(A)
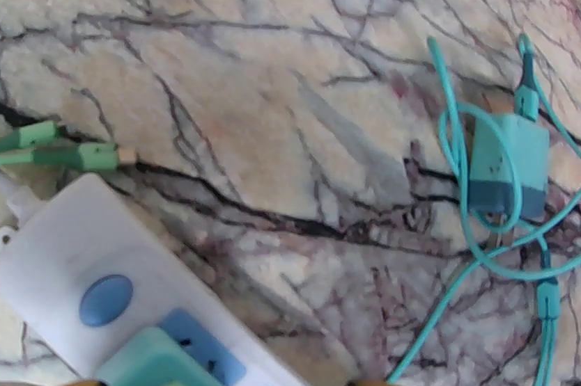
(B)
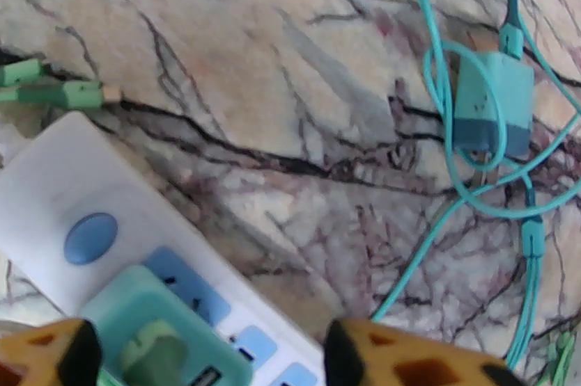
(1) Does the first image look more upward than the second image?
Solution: yes
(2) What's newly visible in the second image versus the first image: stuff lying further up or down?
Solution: down
